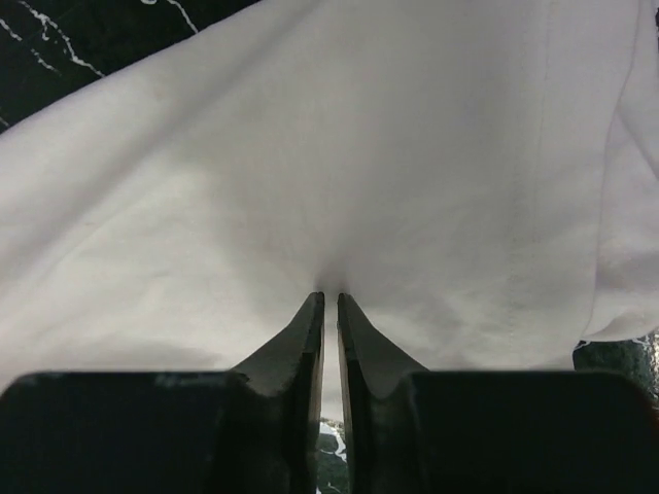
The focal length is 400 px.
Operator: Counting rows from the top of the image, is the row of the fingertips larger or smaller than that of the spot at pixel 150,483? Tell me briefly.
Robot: The row number is smaller for the fingertips.
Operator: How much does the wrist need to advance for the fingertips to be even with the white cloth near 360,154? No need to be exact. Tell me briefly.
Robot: Around 3 cm forward.
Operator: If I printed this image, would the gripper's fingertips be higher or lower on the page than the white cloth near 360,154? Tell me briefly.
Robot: The gripper's fingertips are lower in the image.
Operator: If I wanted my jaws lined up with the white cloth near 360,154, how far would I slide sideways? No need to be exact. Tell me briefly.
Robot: Around 1 cm to the right.
